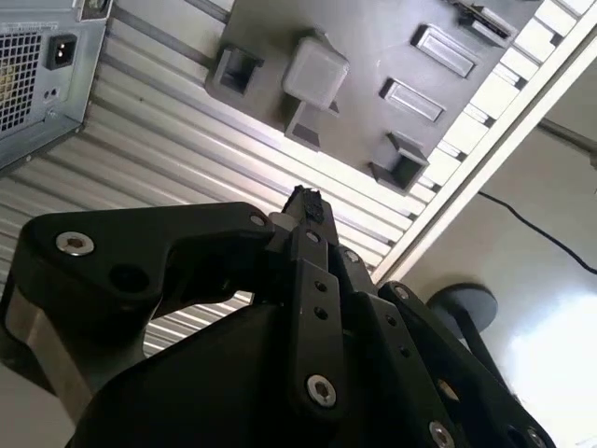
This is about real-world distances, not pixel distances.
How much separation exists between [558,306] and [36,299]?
192.2 centimetres

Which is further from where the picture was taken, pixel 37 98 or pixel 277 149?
pixel 277 149

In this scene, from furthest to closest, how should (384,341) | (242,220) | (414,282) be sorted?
(414,282), (242,220), (384,341)

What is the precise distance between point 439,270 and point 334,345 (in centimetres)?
148.2

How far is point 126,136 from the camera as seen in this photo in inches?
13.95

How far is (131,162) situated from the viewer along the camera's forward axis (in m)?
0.37

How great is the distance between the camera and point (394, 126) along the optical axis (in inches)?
13.46

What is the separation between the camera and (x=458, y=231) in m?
1.35

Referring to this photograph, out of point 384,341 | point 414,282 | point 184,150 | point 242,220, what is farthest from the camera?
point 414,282

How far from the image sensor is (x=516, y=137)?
354mm

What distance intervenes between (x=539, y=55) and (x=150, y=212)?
363mm

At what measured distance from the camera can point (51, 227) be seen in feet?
0.23

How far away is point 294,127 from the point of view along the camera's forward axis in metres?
0.33

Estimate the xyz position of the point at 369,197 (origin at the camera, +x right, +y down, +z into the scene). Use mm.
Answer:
(77, -27, 391)

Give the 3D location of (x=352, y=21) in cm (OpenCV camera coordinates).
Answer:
(4.4, -16.4, 29.7)

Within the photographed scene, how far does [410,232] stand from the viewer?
0.41 metres

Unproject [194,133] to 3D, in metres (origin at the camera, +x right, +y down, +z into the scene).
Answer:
(-0.099, -0.086, 0.353)

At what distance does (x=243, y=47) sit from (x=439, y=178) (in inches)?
8.95

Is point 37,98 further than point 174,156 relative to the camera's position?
No

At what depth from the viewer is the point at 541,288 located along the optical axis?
59.31 inches

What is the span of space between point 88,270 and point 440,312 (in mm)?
1644

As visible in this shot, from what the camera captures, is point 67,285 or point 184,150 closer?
point 67,285
